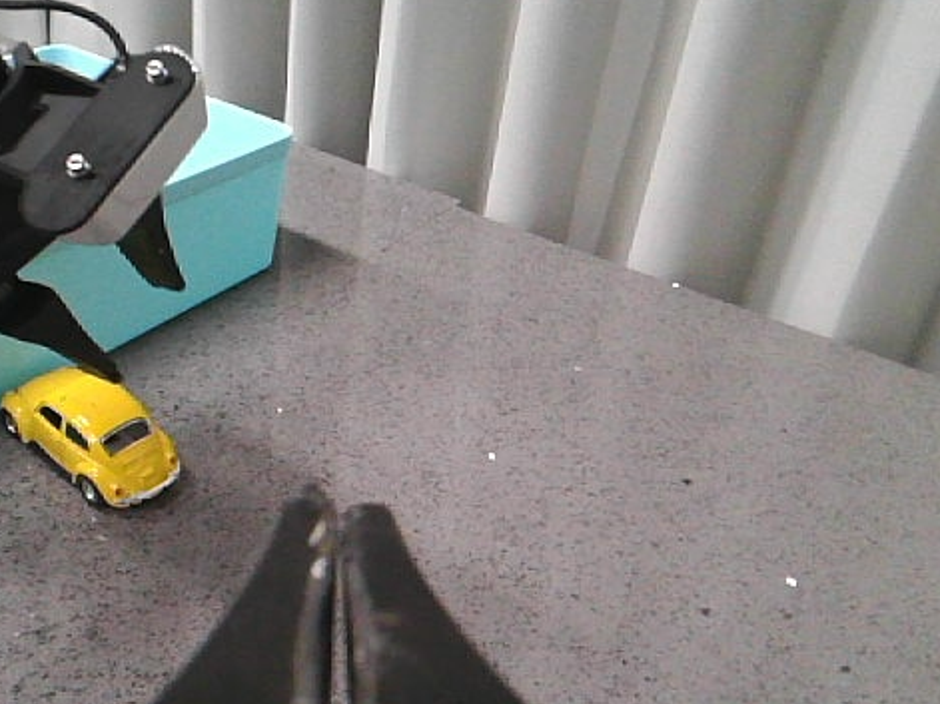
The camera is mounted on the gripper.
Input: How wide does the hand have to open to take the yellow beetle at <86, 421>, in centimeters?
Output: Around 4.7 cm
